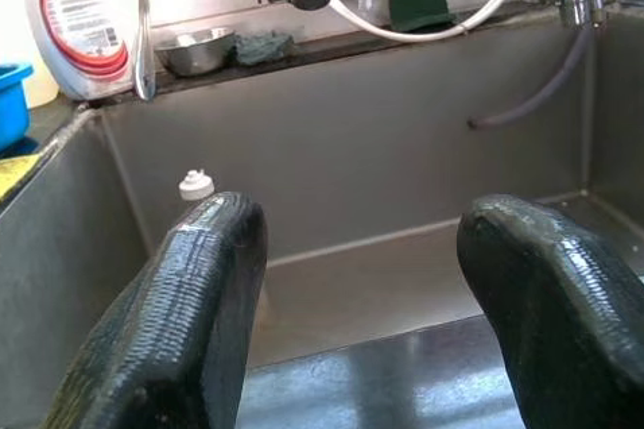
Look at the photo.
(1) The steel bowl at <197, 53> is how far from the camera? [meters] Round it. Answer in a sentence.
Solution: The distance between the lens and the steel bowl at <197, 53> is 0.51 m.
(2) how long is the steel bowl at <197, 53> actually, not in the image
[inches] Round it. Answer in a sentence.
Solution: At its longest, the steel bowl at <197, 53> measures roughly 3 in.
